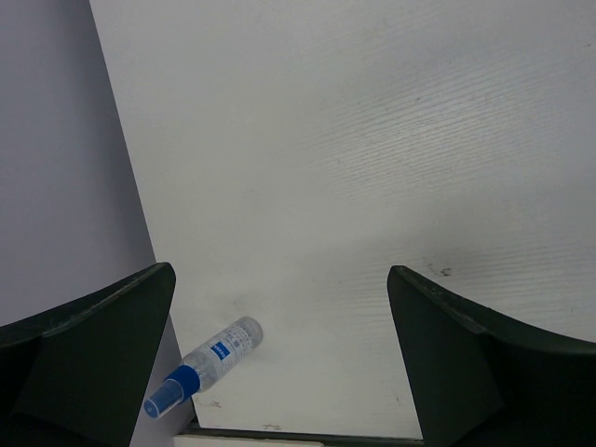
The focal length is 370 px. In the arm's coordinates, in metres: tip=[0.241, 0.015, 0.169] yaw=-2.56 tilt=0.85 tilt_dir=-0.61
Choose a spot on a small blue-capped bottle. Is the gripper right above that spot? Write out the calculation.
Small blue-capped bottle: pixel (208, 363)
Spot straight below the gripper: (364, 230)
Offset right in the picture ≈ -0.104 m
Offset up in the picture ≈ -0.102 m
Picture right, in the arm's axes = (cos(yaw), sin(yaw)) = (cos(-2.56), sin(-2.56)) = (-0.836, -0.549)
Picture up, in the arm's axes = (-sin(yaw), cos(yaw)) = (0.549, -0.836)
Move = offset right × picture right + offset up × picture up = -0.104 × (-0.836, -0.549) + (-0.102) × (0.549, -0.836) = (0.031, 0.142) m
Target = tip + move = (0.241, 0.015) + (0.031, 0.142) = (0.272, 0.157) m
Length of the move = √(0.031² + 0.142²) = 0.145 m
Lined up (within 0.02 m)? 0.145 ≥ 0.02, so no
